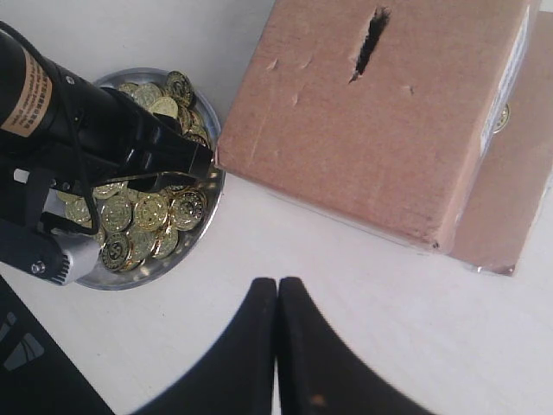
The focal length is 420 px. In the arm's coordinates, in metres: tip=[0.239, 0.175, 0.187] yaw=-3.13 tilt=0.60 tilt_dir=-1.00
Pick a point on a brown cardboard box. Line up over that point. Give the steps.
Brown cardboard box: pixel (381, 149)
Spot straight below the gripper: (369, 276)
Offset right in the image ~ 0.020 m
Offset up in the image ~ 0.071 m
Image right, in the arm's axes = (cos(yaw), sin(yaw)) = (cos(-3.13), sin(-3.13)) = (-1.000, -0.012)
Image up, in the arm's axes = (-sin(yaw), cos(yaw)) = (0.012, -1.000)
Move = offset right * image right + offset up * image up = 0.020 * (-1.000, -0.012) + 0.071 * (0.012, -1.000) = (-0.019, -0.071) m
New position = tip + move = (0.239, 0.175) + (-0.019, -0.071) = (0.220, 0.104) m
Length of the move = sqrt((-0.019)**2 + (-0.071)**2) = 0.073 m
Lined up before the move (within 0.02 m)? 0.073 >= 0.02, so no
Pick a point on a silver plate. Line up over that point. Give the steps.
Silver plate: pixel (100, 278)
Spot straight below the gripper: (369, 276)
Offset right in the image ~ -0.237 m
Offset up in the image ~ -0.008 m
Image right, in the arm's axes = (cos(yaw), sin(yaw)) = (cos(-3.13), sin(-3.13)) = (-1.000, -0.012)
Image up, in the arm's axes = (-sin(yaw), cos(yaw)) = (0.012, -1.000)
Move = offset right * image right + offset up * image up = -0.237 * (-1.000, -0.012) + (-0.008) * (0.012, -1.000) = (0.237, 0.011) m
New position = tip + move = (0.239, 0.175) + (0.237, 0.011) = (0.476, 0.186) m
Length of the move = sqrt(0.237**2 + 0.011**2) = 0.237 m
Lined up before the move (within 0.02 m)? 0.237 >= 0.02, so no
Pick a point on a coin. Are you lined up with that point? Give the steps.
Coin: pixel (117, 207)
Spot straight below the gripper: (369, 276)
Offset right in the image ~ -0.225 m
Offset up in the image ~ 0.056 m
Image right, in the arm's axes = (cos(yaw), sin(yaw)) = (cos(-3.13), sin(-3.13)) = (-1.000, -0.012)
Image up, in the arm's axes = (-sin(yaw), cos(yaw)) = (0.012, -1.000)
Move = offset right * image right + offset up * image up = -0.225 * (-1.000, -0.012) + 0.056 * (0.012, -1.000) = (0.226, -0.053) m
New position = tip + move = (0.239, 0.175) + (0.226, -0.053) = (0.465, 0.122) m
Length of the move = sqrt(0.226**2 + (-0.053)**2) = 0.232 m
Lined up (within 0.02 m)? 0.232 >= 0.02, so no
